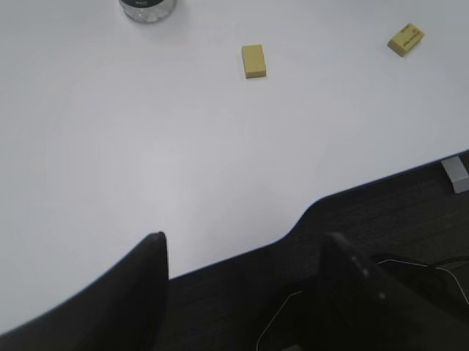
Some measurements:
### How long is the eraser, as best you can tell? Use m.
about 0.03 m

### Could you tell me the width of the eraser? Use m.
about 0.02 m

